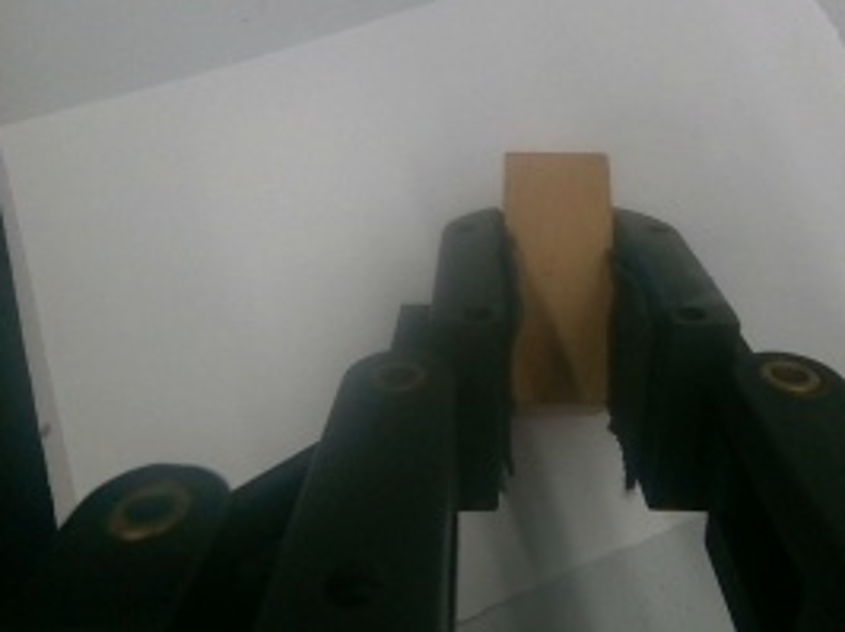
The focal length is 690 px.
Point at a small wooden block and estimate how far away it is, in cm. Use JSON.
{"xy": [557, 182], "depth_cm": 9.6}
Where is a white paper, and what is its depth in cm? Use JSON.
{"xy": [239, 195], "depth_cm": 11.9}
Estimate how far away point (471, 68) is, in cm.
12.7
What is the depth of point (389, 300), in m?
0.11
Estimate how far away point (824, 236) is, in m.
0.12
